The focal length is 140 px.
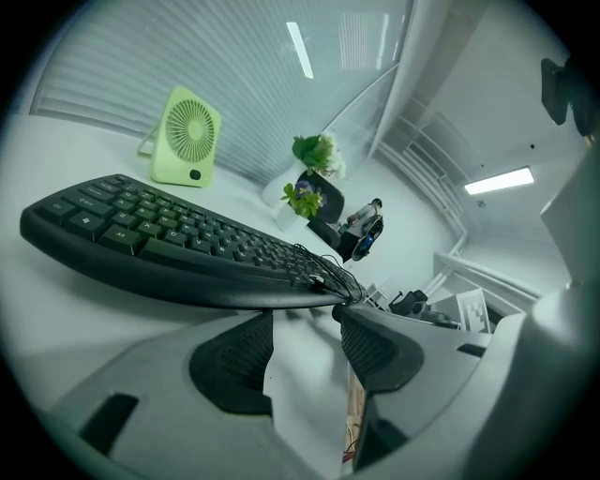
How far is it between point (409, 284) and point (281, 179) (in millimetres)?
3725

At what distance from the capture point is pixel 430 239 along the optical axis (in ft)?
8.480

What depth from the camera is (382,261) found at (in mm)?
2878

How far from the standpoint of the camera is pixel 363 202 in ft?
9.085

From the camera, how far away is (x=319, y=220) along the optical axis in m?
0.688

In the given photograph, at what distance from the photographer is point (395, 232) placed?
2.734 metres

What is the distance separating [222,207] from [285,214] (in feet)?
0.551

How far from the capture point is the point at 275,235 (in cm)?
32.6

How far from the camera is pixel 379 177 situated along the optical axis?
2610 millimetres

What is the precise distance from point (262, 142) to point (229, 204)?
0.450 meters

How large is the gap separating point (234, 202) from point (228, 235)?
237mm

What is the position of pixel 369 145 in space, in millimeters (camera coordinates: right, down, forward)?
(1119, -1605, 2008)

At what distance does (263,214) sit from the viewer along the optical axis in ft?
1.283

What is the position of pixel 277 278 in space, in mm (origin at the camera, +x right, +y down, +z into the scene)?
(-20, 30, 107)

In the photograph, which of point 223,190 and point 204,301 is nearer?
point 204,301

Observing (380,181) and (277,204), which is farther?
(380,181)

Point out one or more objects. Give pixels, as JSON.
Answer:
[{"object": "cable", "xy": [324, 271]}]
